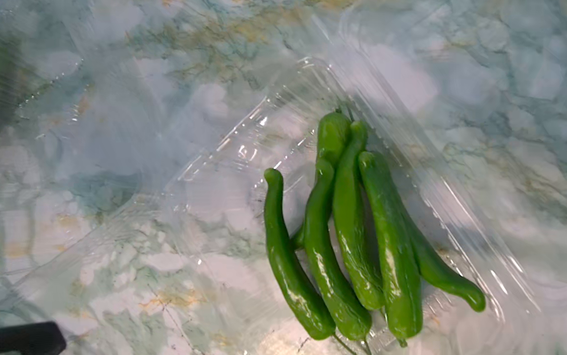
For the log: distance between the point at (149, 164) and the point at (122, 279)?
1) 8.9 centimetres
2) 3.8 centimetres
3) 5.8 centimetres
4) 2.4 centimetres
1
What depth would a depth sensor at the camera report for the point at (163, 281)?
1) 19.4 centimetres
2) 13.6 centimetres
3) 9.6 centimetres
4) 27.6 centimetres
4
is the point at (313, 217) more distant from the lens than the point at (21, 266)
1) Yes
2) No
2
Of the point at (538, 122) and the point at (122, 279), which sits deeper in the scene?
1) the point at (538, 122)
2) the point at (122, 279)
2
